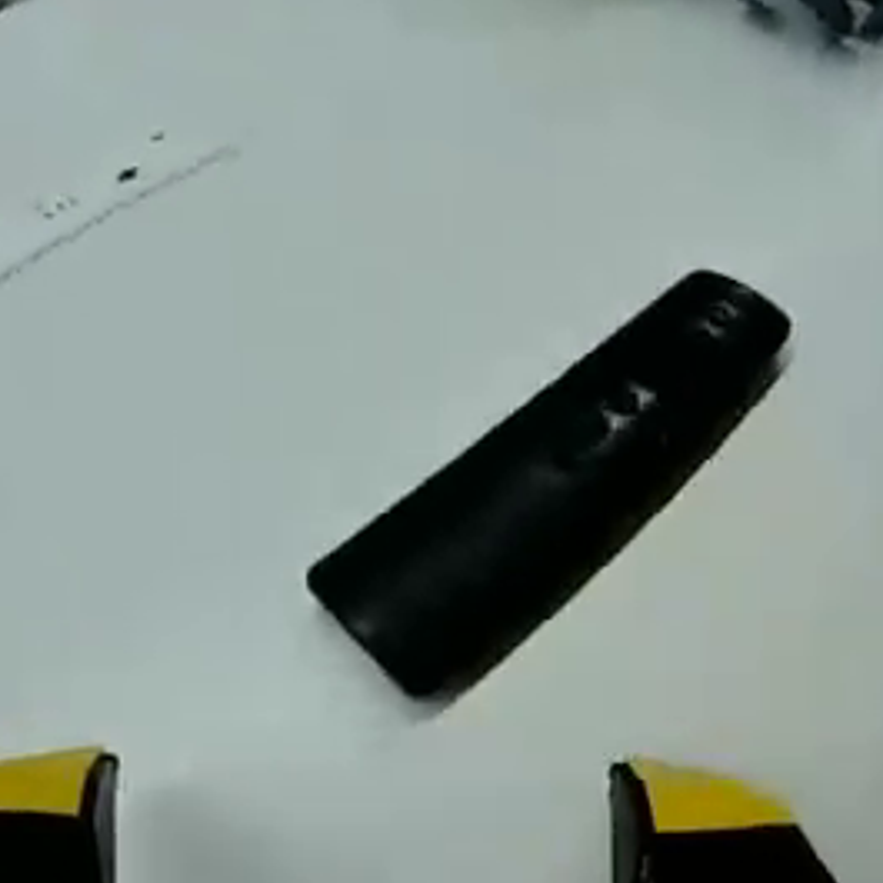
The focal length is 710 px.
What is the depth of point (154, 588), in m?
0.166
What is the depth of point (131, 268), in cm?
25.3
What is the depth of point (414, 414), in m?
0.192
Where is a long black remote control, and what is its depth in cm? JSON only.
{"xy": [481, 554], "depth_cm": 15.1}
